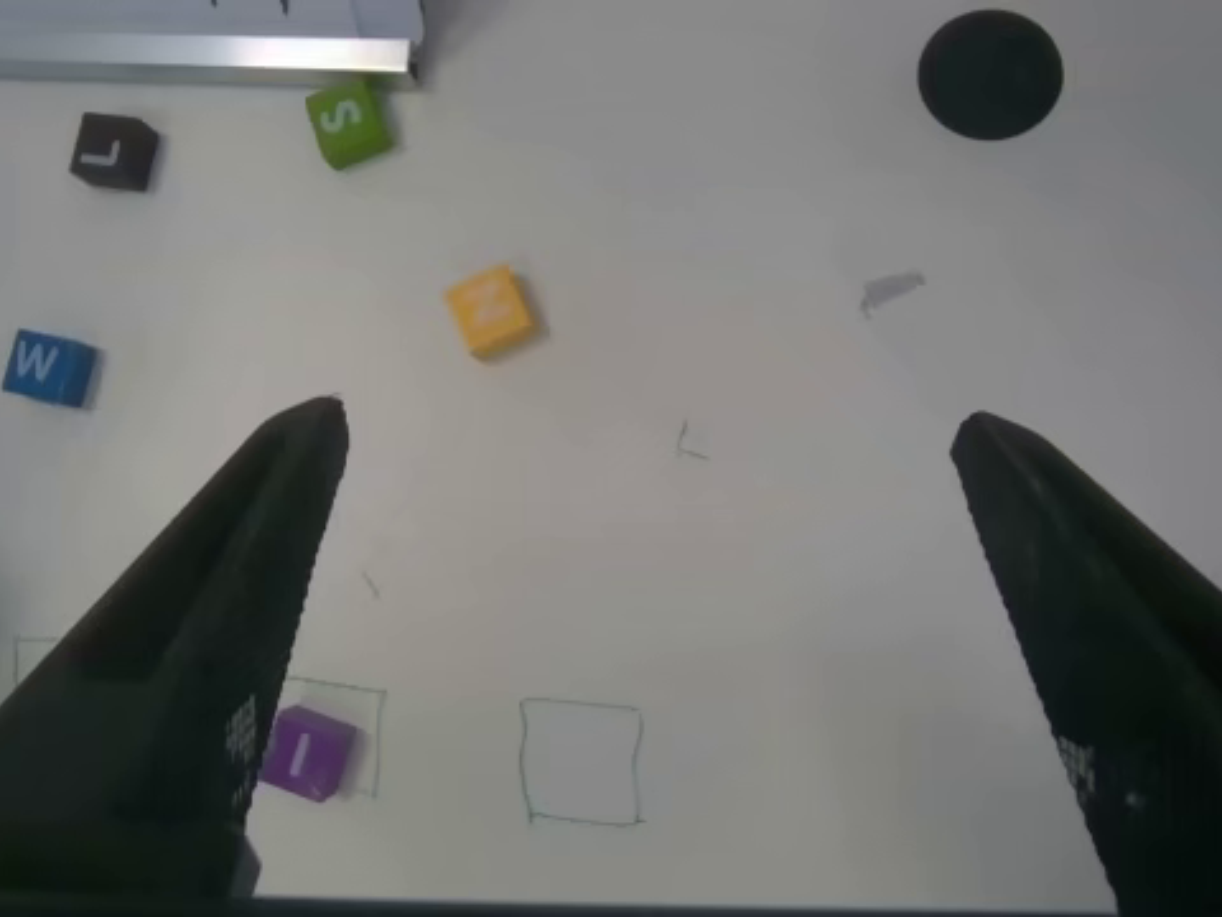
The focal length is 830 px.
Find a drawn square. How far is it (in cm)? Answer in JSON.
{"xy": [581, 737], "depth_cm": 33.9}
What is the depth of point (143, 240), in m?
0.384
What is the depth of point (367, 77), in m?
0.368
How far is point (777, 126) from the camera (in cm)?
35.8
